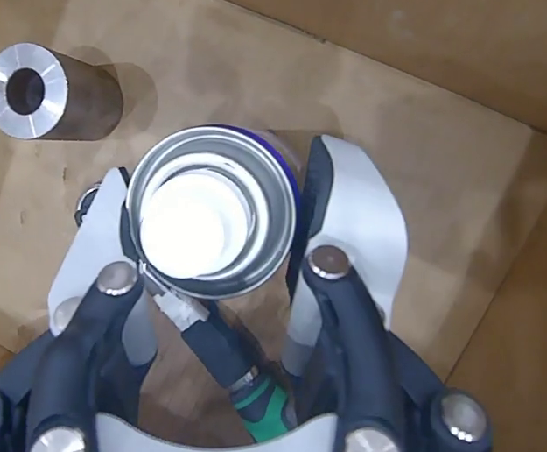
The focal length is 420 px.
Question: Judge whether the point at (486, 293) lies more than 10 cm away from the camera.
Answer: yes

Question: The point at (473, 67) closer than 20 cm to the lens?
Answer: yes

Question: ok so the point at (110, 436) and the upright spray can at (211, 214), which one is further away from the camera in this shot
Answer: upright spray can at (211, 214)

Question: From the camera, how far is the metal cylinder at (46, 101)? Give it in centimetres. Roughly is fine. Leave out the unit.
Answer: 15

